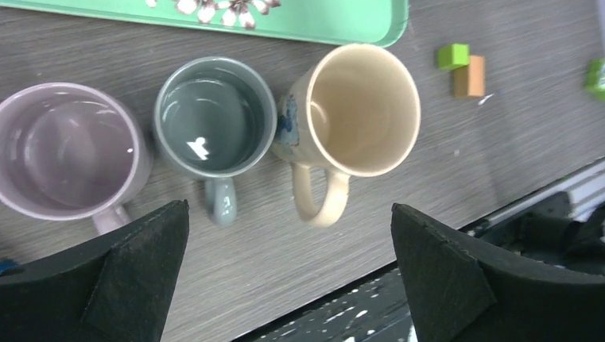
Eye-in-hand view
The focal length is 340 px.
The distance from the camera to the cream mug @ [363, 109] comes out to 0.31 m.
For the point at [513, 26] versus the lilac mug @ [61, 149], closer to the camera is the lilac mug @ [61, 149].
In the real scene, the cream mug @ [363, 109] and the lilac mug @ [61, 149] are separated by 0.26 m, point to point.
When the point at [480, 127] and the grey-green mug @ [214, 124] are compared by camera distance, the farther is the point at [480, 127].
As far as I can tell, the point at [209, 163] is 0.33 m from the camera.
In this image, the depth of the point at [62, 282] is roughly 0.07 m.
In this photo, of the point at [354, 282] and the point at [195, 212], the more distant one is the point at [354, 282].
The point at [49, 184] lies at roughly 0.28 m from the camera.
